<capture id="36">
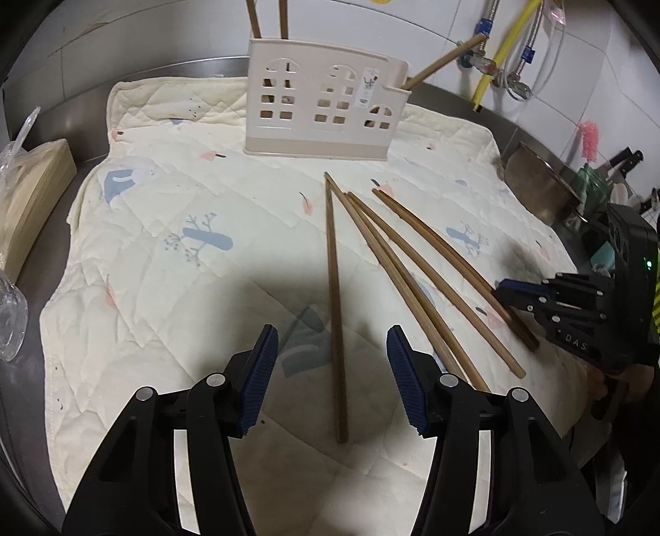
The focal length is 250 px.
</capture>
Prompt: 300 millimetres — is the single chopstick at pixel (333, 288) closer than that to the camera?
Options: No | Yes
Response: Yes

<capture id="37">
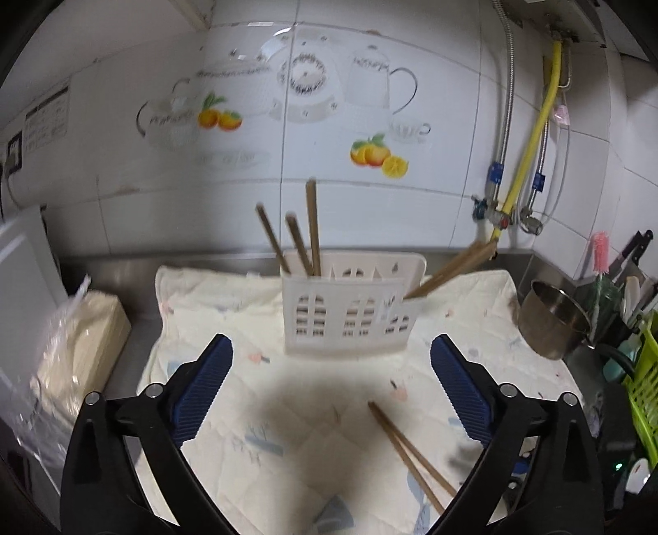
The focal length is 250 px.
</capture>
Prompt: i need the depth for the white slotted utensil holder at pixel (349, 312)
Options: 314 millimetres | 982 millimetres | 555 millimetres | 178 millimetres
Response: 314 millimetres

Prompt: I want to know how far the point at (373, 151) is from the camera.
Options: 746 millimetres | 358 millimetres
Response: 358 millimetres

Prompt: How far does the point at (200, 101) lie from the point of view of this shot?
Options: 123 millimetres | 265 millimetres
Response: 265 millimetres

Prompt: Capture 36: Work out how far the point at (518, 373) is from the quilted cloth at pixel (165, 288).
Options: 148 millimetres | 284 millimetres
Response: 284 millimetres

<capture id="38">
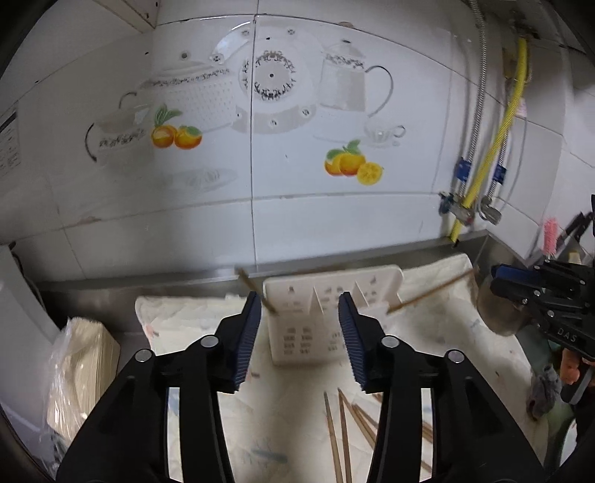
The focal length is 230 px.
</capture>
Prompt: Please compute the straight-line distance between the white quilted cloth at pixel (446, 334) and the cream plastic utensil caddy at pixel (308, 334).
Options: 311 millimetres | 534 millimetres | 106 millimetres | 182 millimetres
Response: 311 millimetres

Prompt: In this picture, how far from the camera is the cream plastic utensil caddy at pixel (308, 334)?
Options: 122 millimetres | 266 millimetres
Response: 266 millimetres

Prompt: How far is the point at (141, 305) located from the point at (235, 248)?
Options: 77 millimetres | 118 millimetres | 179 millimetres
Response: 179 millimetres

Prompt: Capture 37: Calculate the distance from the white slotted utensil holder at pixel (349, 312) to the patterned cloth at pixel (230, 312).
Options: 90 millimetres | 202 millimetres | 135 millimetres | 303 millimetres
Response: 202 millimetres

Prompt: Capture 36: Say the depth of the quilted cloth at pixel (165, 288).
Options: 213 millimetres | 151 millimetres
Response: 151 millimetres

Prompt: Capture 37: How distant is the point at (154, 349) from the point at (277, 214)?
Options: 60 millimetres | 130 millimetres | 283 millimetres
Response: 283 millimetres

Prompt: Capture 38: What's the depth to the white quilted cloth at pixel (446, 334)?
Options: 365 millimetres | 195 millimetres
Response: 365 millimetres

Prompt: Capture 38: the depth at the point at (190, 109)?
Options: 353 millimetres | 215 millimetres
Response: 215 millimetres

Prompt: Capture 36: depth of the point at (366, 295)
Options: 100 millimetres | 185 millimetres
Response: 185 millimetres

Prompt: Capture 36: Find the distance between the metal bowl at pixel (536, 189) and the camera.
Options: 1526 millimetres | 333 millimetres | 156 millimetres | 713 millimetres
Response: 333 millimetres

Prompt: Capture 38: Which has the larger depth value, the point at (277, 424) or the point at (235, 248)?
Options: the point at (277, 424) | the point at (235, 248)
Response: the point at (235, 248)

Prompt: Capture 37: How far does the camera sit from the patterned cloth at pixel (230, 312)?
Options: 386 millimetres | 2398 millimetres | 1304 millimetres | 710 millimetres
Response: 386 millimetres

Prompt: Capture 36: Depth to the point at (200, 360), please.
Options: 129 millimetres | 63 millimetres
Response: 129 millimetres

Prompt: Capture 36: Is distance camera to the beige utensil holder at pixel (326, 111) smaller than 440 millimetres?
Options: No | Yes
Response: Yes

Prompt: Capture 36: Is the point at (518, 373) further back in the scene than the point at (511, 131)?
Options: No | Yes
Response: No

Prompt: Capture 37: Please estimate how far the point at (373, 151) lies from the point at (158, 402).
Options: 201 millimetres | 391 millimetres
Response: 391 millimetres

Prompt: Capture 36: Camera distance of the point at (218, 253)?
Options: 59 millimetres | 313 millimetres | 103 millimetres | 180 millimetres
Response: 180 millimetres

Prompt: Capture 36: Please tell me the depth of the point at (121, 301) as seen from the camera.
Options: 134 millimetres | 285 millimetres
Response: 134 millimetres

